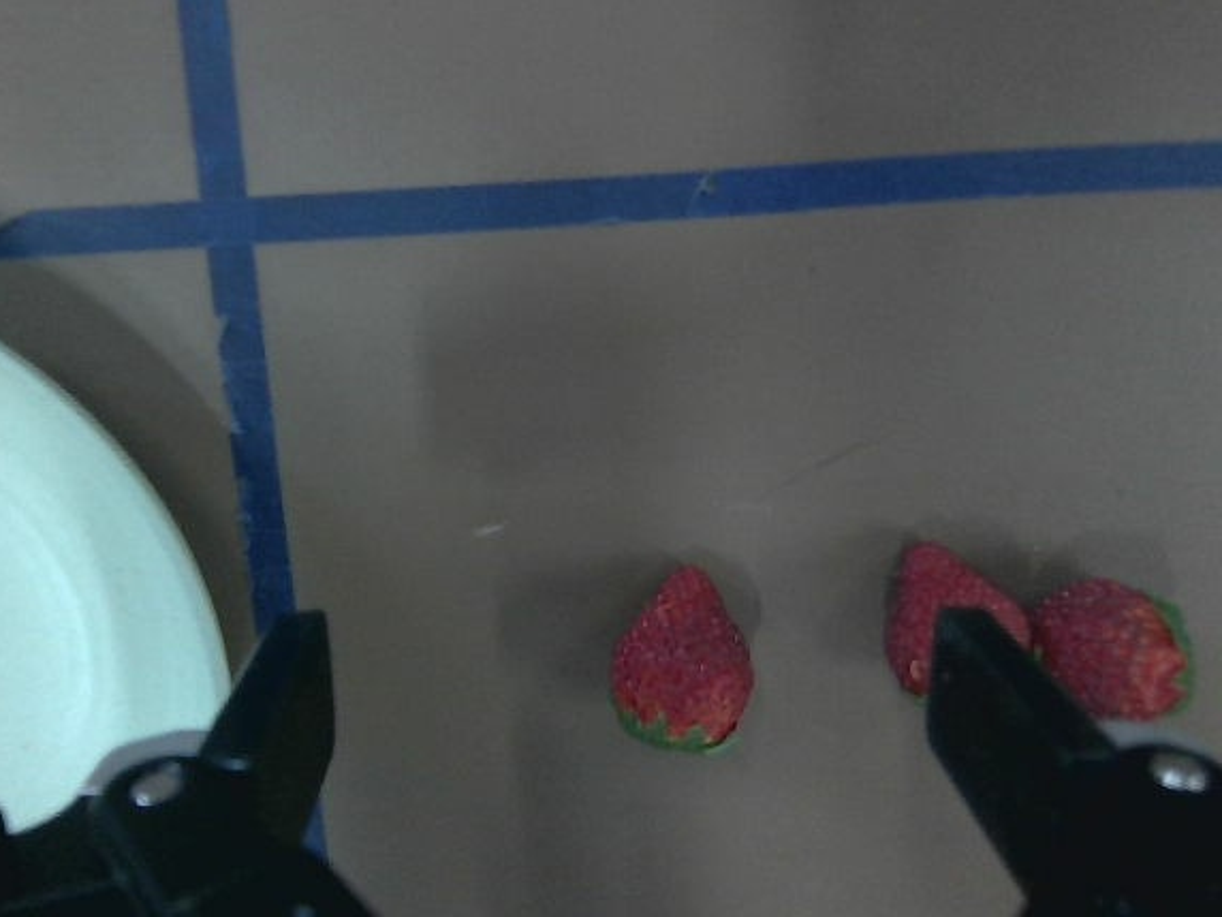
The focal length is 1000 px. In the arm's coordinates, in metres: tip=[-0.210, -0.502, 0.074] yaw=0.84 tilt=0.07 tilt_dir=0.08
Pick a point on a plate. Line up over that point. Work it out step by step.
Plate: pixel (37, 633)
Spot straight below the gripper: (598, 496)
Gap right in the image: about -0.125 m
Gap up in the image: about -0.024 m
Image right, in the arm's axes = (cos(yaw), sin(yaw)) = (cos(0.84), sin(0.84)) = (0.667, 0.745)
Image up, in the arm's axes = (-sin(yaw), cos(yaw)) = (-0.745, 0.667)
Move = gap right * image right + gap up * image up = -0.125 * (0.667, 0.745) + (-0.024) * (-0.745, 0.667) = (-0.065, -0.109) m
New position = tip + move = (-0.210, -0.502) + (-0.065, -0.109) = (-0.275, -0.611) m
Length of the move = sqrt((-0.065)^2 + (-0.109)^2) = 0.127 m
Lined up before moving (within 0.02 m)? 0.127 >= 0.02, so no
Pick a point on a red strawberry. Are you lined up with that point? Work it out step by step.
Red strawberry: pixel (682, 665)
Spot straight below the gripper: (598, 496)
Gap right in the image: about 0.016 m
Gap up in the image: about -0.029 m
Image right, in the arm's axes = (cos(yaw), sin(yaw)) = (cos(0.84), sin(0.84)) = (0.667, 0.745)
Image up, in the arm's axes = (-sin(yaw), cos(yaw)) = (-0.745, 0.667)
Move = gap right * image right + gap up * image up = 0.016 * (0.667, 0.745) + (-0.029) * (-0.745, 0.667) = (0.032, -0.007) m
New position = tip + move = (-0.210, -0.502) + (0.032, -0.007) = (-0.178, -0.509) m
Length of the move = sqrt(0.032^2 + (-0.007)^2) = 0.033 m
Lined up (within 0.02 m)? 0.033 >= 0.02, so no
